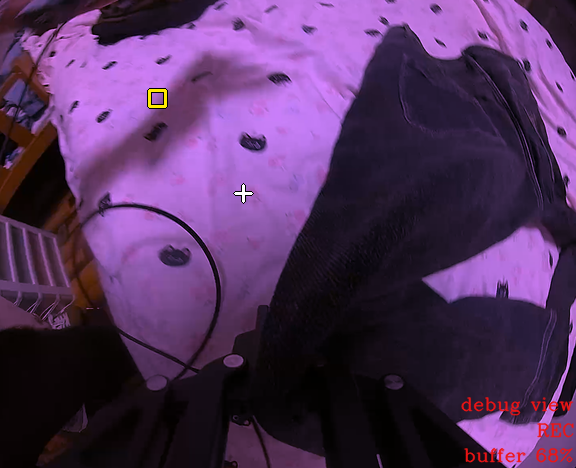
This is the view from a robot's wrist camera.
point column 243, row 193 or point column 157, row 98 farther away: point column 157, row 98
